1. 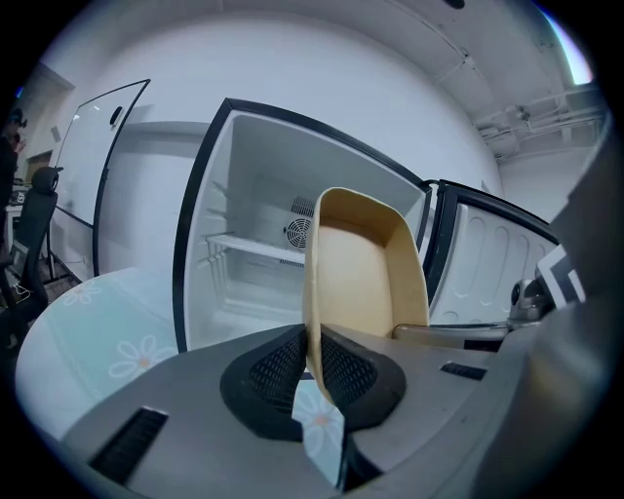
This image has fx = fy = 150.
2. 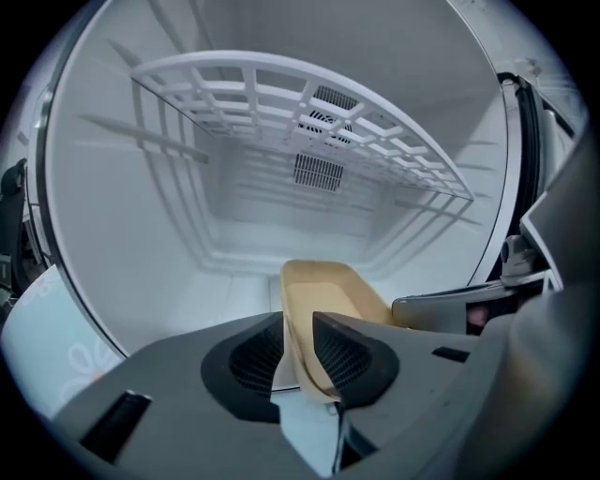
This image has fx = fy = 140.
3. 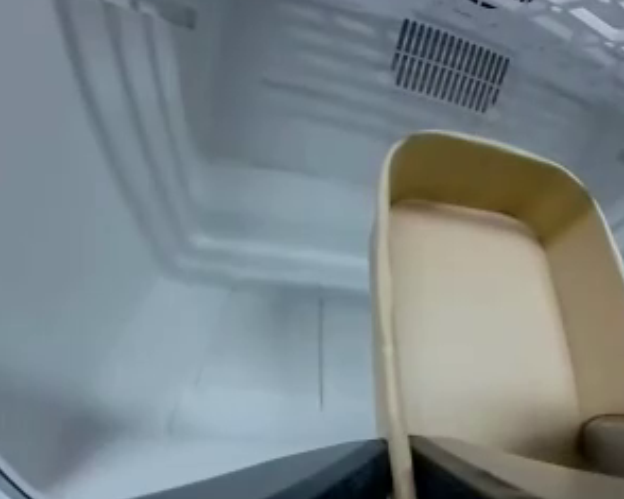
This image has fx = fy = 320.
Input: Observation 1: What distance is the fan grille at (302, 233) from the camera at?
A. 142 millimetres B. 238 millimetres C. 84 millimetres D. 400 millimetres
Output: D. 400 millimetres
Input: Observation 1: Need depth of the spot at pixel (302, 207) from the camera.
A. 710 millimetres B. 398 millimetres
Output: B. 398 millimetres
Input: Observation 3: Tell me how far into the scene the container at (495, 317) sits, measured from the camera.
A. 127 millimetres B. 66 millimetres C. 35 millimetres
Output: A. 127 millimetres
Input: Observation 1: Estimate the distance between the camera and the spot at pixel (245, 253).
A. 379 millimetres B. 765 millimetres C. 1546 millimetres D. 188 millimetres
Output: A. 379 millimetres
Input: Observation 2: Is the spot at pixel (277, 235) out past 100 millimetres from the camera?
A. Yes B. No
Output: A. Yes
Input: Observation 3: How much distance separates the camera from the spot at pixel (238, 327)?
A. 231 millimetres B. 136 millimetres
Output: A. 231 millimetres
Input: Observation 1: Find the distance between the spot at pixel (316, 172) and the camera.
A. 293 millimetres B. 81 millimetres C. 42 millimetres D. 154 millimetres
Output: A. 293 millimetres
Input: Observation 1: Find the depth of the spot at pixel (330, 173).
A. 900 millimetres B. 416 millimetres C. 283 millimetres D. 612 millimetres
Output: C. 283 millimetres
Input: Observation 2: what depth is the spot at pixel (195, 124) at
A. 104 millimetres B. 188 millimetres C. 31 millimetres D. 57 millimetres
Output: A. 104 millimetres
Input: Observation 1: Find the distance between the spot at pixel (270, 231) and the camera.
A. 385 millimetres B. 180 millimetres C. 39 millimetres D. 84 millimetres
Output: A. 385 millimetres
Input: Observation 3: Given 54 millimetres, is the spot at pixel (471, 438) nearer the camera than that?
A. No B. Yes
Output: A. No
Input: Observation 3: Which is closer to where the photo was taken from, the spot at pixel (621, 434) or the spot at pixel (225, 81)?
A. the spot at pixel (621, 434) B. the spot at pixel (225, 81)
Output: A. the spot at pixel (621, 434)
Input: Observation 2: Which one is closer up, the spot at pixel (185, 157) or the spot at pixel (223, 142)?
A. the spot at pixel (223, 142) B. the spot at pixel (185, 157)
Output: B. the spot at pixel (185, 157)
